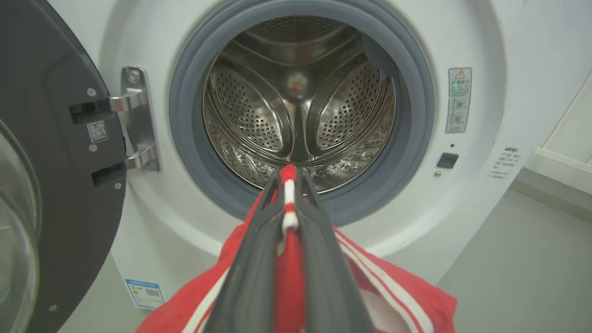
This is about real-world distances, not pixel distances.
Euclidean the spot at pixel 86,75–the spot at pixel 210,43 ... 4.7 inches
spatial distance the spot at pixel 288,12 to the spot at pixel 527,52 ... 9.9 inches
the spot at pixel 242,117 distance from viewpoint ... 27.5 inches
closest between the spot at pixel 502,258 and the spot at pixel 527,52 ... The spot at pixel 527,52
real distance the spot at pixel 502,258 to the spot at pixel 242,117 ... 40.2 inches
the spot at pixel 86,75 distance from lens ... 8.2 inches
